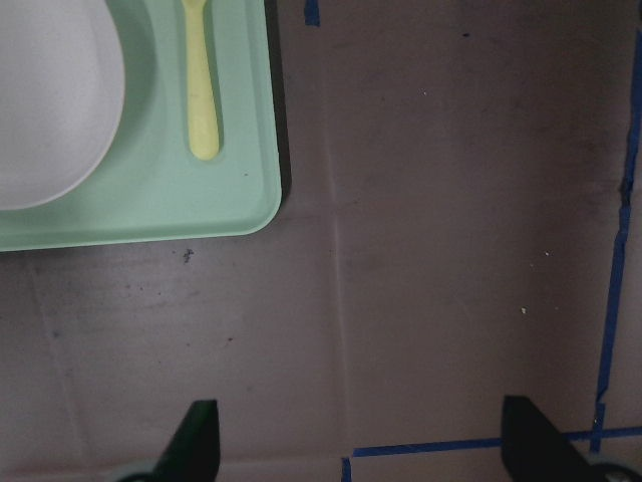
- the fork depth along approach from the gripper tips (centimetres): 19
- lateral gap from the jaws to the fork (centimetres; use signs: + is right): -10
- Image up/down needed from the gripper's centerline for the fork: up
